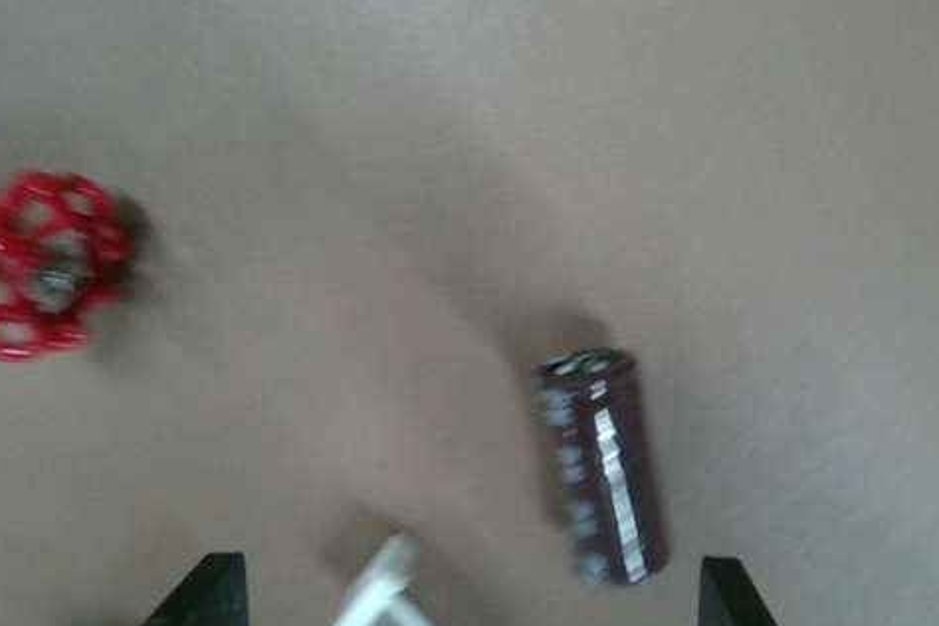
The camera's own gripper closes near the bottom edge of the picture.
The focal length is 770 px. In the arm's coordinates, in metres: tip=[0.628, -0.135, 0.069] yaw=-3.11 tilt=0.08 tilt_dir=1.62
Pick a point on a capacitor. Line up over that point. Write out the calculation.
Capacitor: at (599, 462)
Where the gripper would land: (487, 468)
Offset right in the image ≈ 0.031 m
Offset up in the image ≈ 0.012 m
Image right, in the arm's axes = (cos(yaw), sin(yaw)) = (cos(-3.11), sin(-3.11)) = (-1.000, -0.032)
Image up, in the arm's axes = (-sin(yaw), cos(yaw)) = (0.032, -1.000)
Move = offset right × image right + offset up × image up = 0.031 × (-1.000, -0.032) + 0.012 × (0.032, -1.000) = (-0.031, -0.013) m
Goal = tip + move = (0.628, -0.135) + (-0.031, -0.013) = (0.597, -0.148) m
Distance to move = √((-0.031)² + (-0.013)²) = 0.034 m
Lined up already (within 0.02 m)? 0.034 ≥ 0.02, so no
